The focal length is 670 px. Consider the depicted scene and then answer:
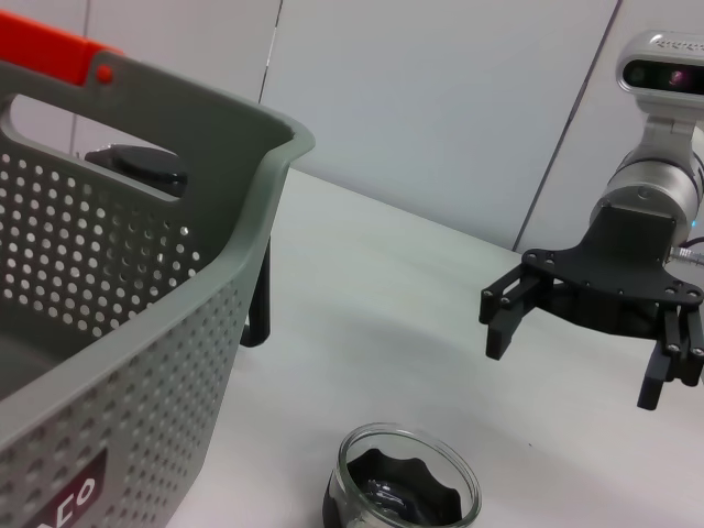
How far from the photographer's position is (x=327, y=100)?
0.888 m

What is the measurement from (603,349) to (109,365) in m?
0.583

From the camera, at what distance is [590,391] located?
22.65 inches

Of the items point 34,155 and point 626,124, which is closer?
point 34,155

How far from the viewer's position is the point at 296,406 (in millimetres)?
442

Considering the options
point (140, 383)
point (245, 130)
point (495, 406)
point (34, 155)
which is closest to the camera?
point (140, 383)

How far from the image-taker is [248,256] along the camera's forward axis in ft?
0.809

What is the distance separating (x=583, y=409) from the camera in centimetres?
54.4

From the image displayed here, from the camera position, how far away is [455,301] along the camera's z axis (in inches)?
26.17

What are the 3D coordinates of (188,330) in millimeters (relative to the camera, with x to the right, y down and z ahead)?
(-55, 22, 236)

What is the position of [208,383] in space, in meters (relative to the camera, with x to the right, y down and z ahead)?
(-0.059, 0.050, 0.293)

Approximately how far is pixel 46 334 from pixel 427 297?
1.194 ft

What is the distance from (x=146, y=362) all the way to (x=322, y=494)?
0.201 metres

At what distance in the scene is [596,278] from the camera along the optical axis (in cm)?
40.0

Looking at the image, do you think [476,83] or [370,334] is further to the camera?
[476,83]

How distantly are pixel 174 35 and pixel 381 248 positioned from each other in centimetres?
30.1

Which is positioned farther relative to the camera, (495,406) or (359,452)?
(495,406)

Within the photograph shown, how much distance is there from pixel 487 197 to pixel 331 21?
30.0cm

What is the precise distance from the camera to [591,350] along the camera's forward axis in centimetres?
65.1

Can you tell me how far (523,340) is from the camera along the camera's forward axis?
0.629m

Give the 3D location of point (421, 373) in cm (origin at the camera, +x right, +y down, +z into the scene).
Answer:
(6.0, 8.2, 52.4)

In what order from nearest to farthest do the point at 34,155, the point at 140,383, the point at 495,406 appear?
the point at 140,383 → the point at 34,155 → the point at 495,406

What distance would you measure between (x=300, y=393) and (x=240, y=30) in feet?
1.607
